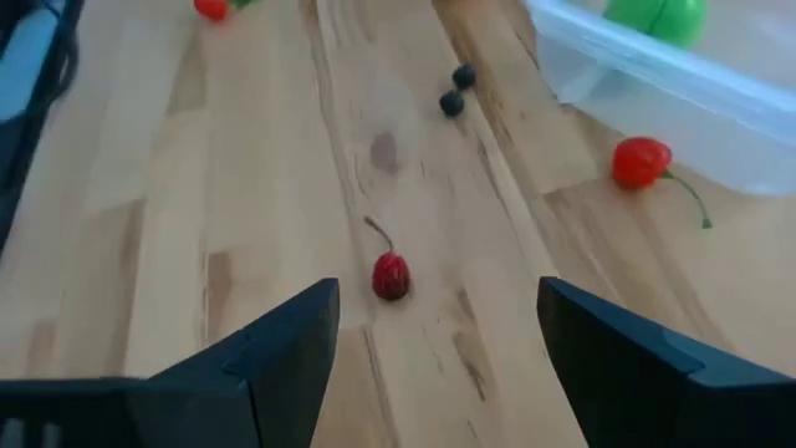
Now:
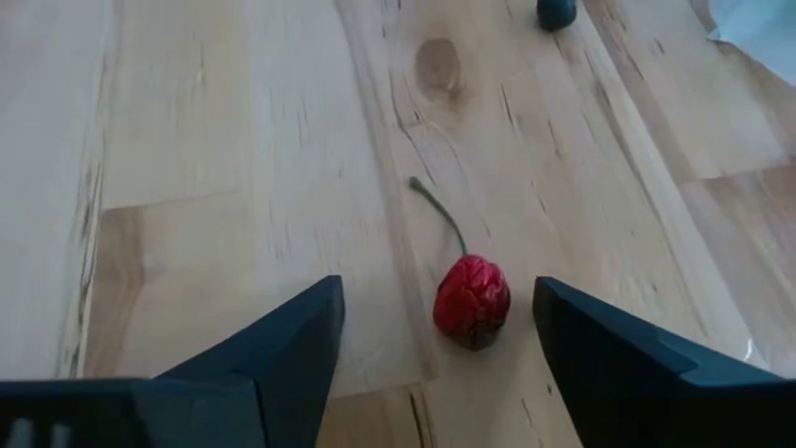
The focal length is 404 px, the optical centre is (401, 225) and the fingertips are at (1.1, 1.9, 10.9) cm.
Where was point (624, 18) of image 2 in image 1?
[502, 100]
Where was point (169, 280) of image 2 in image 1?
[246, 286]
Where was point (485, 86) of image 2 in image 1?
[411, 159]
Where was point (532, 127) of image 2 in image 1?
[438, 179]
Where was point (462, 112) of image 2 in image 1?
[396, 176]
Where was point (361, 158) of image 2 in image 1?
[339, 210]
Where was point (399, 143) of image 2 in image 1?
[360, 199]
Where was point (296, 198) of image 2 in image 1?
[306, 237]
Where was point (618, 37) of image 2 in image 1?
[497, 114]
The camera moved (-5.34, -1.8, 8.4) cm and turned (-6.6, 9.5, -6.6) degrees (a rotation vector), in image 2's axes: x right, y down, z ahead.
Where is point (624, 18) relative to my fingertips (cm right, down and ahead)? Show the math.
In image 1: (502, 100)
Lens distortion: small
Without the rotation = (502, 100) rotated by (6.6, -9.5, 6.6) degrees = (452, 61)
Disparity in x = 452 − 624 = -172 px
Pixels from centre = 452 − 401 = 51 px
Depth = (focal length × move right − pixels from centre × move ahead) / disparity = (404 × (-5.34) − 51 × 8.4) / (-172) = (-2157.36 − 428.4) / (-172) = -2585.76 / (-172) = 15.0 cm
Right of the camera ≈ 8.3 cm
Down from the camera ≈ -7.8 cm
Offset = (right, down, depth) − fingertips = (8.3, -7.8, 15.0) − (1.1, 1.9, 10.9) = (7.2, -9.7, 4.1) cm
Would closing now pinch that exact spot? no
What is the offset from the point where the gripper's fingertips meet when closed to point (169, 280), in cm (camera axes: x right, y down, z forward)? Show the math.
In image 1: (246, 286)
Lens distortion: small
Without the rotation = (246, 286) rotated by (6.6, -9.5, 6.6) degrees = (161, 219)
Disparity in y = 219 − 280 = -61 px
Pixels from centre = 219 − 225 = -6 px
Depth = (focal length × move down − pixels from centre × move ahead) / disparity = (404 × (-1.8) − (-6) × 8.4) / (-61) = (-727.2 − (-50.4)) / (-61) = -676.8 / (-61) = 11.1 cm
Right of the camera = (x − centre x) × depth / focal length = (169 − 401) × 11.1 / 404 = -6.4 cm
Down from the camera = (y − centre y) × depth / focal length = (280 − 225) × 11.1 / 404 = 1.5 cm
Offset = (right, down, depth) − fingertips = (-6.4, 1.5, 11.1) − (1.1, 1.9, 10.9) = (-7.5, -0.4, 0.2) cm
Would closing now pinch that exact spot? no
